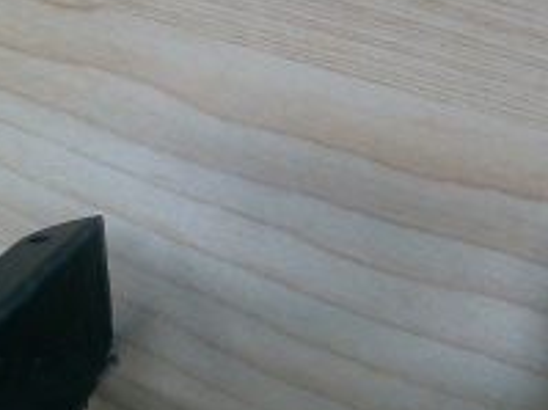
Estimate depth: point (141,155). (in inches)
4.7 inches
Judging from the image, how far is point (268,304) from point (128,147) (inches)?
1.7 inches
If I'm looking through this camera, how far away is point (249,48) (inches)?
5.2 inches
What's the depth of point (268,304) in this frame (inches)?
4.1 inches
How far is point (505,61) from me, looking through this camera (inches)?
5.0 inches
i need the depth for point (386,205)
(in inches)
4.4 inches
Guess how far point (37,158) is from the lens. (in inches)
4.7 inches
